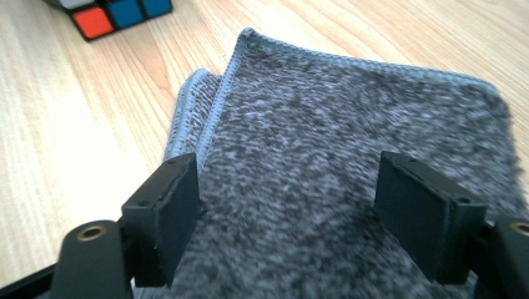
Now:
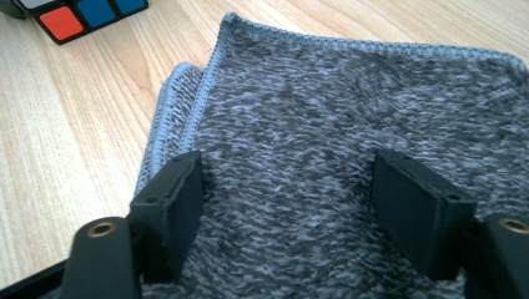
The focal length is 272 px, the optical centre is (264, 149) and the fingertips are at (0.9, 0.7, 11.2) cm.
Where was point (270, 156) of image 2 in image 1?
[280, 158]
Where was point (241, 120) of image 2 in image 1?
[254, 125]
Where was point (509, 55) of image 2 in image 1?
[485, 82]
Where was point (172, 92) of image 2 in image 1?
[191, 97]
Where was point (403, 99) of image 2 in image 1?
[397, 113]
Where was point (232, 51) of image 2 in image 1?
[247, 62]
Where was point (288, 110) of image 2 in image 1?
[297, 118]
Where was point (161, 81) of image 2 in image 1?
[179, 83]
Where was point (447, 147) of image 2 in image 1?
[432, 158]
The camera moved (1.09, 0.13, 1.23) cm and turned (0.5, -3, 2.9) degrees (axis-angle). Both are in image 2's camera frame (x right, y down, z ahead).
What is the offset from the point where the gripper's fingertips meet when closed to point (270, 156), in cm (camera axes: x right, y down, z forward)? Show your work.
In image 1: (280, 158)
Lens distortion: small
Corrected for the turn = (280, 158) rotated by (-0.5, 3, -2.9) degrees = (295, 159)
Disparity in x = 295 - 270 = 25 px
Pixels from centre = 295 - 264 = 31 px
Depth = (focal length * move right - pixels from centre * move ahead) / disparity = (272 * 1.09 - 31 * 1.23) / 25 = (296.48 - 38.13) / 25 = 258.35 / 25 = 10.3 cm
Right of the camera = (x - centre x) * depth / focal length = (270 - 264) * 10.3 / 272 = 0.2 cm
Down from the camera = (y - centre y) * depth / focal length = (156 - 149) * 10.3 / 272 = 0.3 cm
Offset = (right, down, depth) - fingertips = (0.2, 0.3, 10.3) - (0.9, 0.7, 11.2) = (-0.7, -0.4, -0.9) cm
Would the fingertips close on that exact spot? yes
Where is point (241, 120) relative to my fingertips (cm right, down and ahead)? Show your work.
In image 1: (254, 125)
Lens distortion: small
Corrected for the turn = (254, 125) rotated by (-0.5, 3, -2.9) degrees = (267, 128)
Disparity in x = 267 - 241 = 26 px
Pixels from centre = 267 - 264 = 3 px
Depth = (focal length * move right - pixels from centre * move ahead) / disparity = (272 * 1.09 - 3 * 1.23) / 26 = (296.48 - 3.69) / 26 = 292.79 / 26 = 11.3 cm
Right of the camera = (x - centre x) * depth / focal length = (241 - 264) * 11.3 / 272 = -1.0 cm
Down from the camera = (y - centre y) * depth / focal length = (120 - 149) * 11.3 / 272 = -1.2 cm
Offset = (right, down, depth) - fingertips = (-1.0, -1.2, 11.3) - (0.9, 0.7, 11.2) = (-1.9, -1.9, 0.1) cm
Would the fingertips close on that exact spot? maybe
